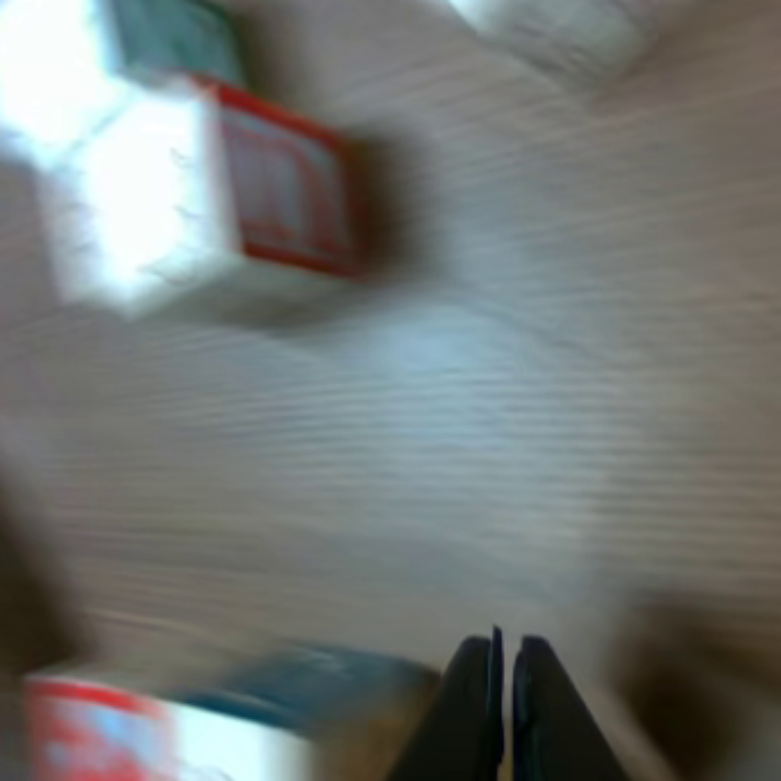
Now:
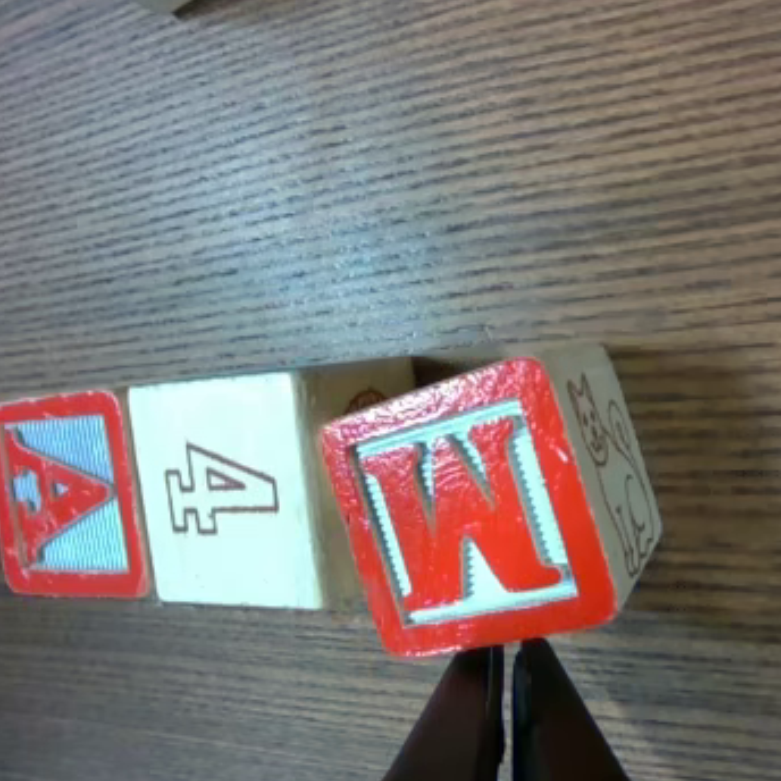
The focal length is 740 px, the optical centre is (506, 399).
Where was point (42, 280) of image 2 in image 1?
[124, 518]
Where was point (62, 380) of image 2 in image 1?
[132, 607]
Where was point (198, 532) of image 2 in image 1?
out of view
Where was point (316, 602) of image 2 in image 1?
out of view
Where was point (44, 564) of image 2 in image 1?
out of view
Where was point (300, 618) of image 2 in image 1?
out of view
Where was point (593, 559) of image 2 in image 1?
out of view
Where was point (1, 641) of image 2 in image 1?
out of view
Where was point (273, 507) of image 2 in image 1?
out of view
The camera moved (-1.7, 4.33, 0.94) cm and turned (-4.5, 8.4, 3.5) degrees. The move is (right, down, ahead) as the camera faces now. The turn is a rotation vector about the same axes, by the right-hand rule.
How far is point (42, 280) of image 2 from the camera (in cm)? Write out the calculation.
Same point in image 1: (124, 518)
Lens distortion: small
With the camera's turn undone = (124, 518) rotated by (4.5, -8.4, -3.5) degrees = (-13, 496)
Parallax in y = 496 − 280 = 216 px
Pixels from centre = 496 − 399 = 97 px
Depth = (focal length × move down − pixels from centre × move ahead) ÷ parallax = (740 × 4.33 − 97 × 0.94) ÷ 216 = (3204.2 − 91.18) ÷ 216 = 3113.02 ÷ 216 = 14.4 cm
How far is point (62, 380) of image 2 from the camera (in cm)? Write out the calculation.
Same point in image 1: (132, 607)
Lens distortion: small
With the camera's turn undone = (132, 607) rotated by (4.5, -8.4, -3.5) degrees = (7, 588)
Parallax in y = 588 − 380 = 208 px
Pixels from centre = 588 − 399 = 189 px
Depth = (focal length × move down − pixels from centre × move ahead) ÷ parallax = (740 × 4.33 − 189 × 0.94) ÷ 208 = (3204.2 − 177.66) ÷ 208 = 3026.54 ÷ 208 = 14.6 cm
